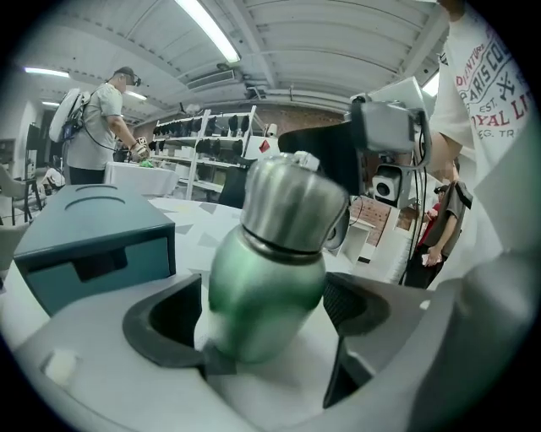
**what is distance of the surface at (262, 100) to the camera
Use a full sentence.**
The surface at (262, 100) is at a depth of 2.09 m.

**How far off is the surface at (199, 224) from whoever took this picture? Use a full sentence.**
The surface at (199, 224) appears at a camera distance of 0.28 m.

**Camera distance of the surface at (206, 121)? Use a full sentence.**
Seen from the camera, the surface at (206, 121) lies at a depth of 1.89 m.

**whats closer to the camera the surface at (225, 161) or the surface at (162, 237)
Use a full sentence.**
In the comparison between the surface at (225, 161) and the surface at (162, 237), the closer to the camera is the surface at (162, 237).

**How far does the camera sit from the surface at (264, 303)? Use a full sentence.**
The distance between the lens and the surface at (264, 303) is 0.07 m.

